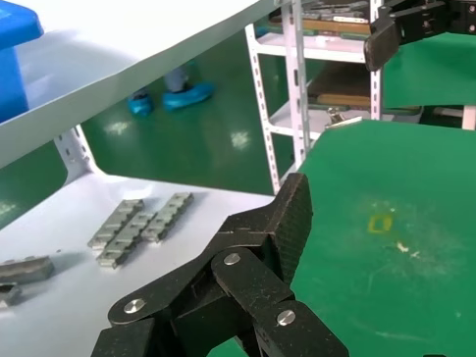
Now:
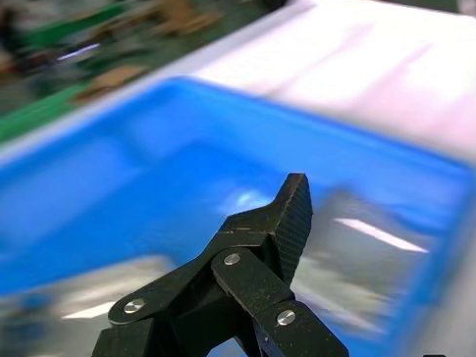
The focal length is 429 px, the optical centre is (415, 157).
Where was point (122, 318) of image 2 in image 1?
on the gripper
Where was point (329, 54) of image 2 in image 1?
out of view
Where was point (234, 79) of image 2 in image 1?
out of view
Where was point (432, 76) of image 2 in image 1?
out of view
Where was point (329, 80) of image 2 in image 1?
out of view
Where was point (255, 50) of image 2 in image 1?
out of view
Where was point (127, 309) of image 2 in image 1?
on the gripper
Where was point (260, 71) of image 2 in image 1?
out of view
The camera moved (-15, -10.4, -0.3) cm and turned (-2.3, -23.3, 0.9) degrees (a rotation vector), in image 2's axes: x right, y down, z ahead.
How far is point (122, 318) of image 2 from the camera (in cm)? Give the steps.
Same point in image 1: it moves with the camera, so can't triangulate
Depth by eye ≈ 8.8 cm
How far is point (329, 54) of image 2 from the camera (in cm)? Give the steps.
Same point in image 1: out of view, so can't triangulate
Depth by eye ≈ 67.4 cm
